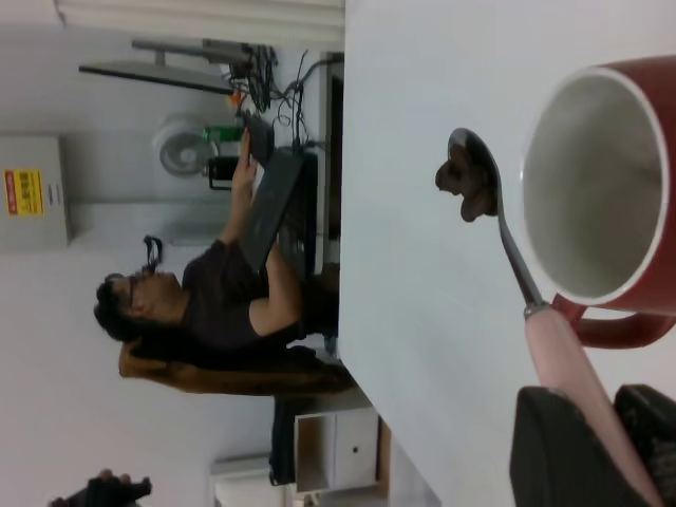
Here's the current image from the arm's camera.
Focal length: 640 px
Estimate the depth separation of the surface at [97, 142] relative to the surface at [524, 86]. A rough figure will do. Just about 7 ft.
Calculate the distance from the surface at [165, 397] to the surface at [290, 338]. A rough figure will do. Just about 4 ft.
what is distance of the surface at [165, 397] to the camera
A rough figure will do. Roughly 10 ft from the viewpoint.
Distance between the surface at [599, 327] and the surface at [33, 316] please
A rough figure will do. Best guess: 9 ft.
